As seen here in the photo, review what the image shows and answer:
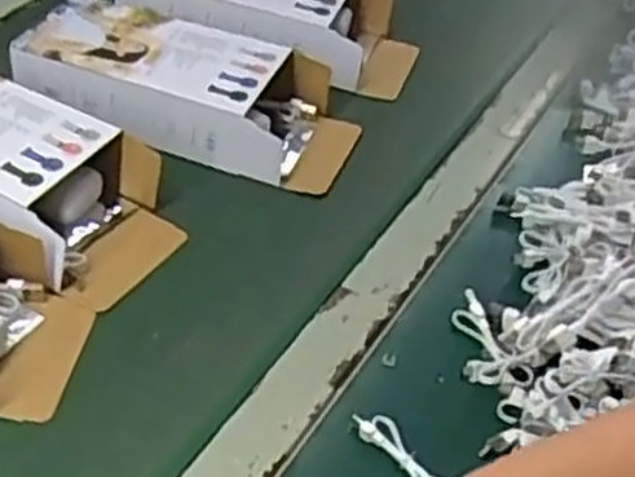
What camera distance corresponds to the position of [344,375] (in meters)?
0.54

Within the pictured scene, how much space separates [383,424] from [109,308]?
189mm

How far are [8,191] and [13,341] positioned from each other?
9.4 cm

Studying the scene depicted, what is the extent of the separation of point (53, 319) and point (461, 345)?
0.25 m

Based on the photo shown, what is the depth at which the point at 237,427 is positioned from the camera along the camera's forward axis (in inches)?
19.57

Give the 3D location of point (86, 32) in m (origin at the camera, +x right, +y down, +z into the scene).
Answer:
(-0.176, -0.156, 0.699)

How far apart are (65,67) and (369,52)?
0.28 meters

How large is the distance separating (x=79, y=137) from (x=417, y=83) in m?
0.33

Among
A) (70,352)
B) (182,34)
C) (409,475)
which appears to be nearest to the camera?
(409,475)

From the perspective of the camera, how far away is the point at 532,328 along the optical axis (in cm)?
54.5

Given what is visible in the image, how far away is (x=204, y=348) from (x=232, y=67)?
223 millimetres

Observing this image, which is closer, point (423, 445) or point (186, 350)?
point (423, 445)

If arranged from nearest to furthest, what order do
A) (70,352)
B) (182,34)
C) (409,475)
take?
(409,475)
(70,352)
(182,34)

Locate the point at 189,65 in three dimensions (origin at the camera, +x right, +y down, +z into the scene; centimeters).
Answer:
(-9.5, -12.8, 68.4)

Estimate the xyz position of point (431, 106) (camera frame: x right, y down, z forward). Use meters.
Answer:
(0.097, -0.113, 0.798)

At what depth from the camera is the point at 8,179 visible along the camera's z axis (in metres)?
0.57

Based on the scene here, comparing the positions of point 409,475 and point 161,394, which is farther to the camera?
point 161,394

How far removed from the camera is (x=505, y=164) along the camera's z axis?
0.70 meters

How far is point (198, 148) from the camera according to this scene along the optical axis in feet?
2.20

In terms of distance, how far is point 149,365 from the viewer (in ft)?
1.80

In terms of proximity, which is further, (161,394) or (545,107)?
(545,107)

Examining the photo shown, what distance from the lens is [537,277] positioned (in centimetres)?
56.8

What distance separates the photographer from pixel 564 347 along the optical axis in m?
0.54
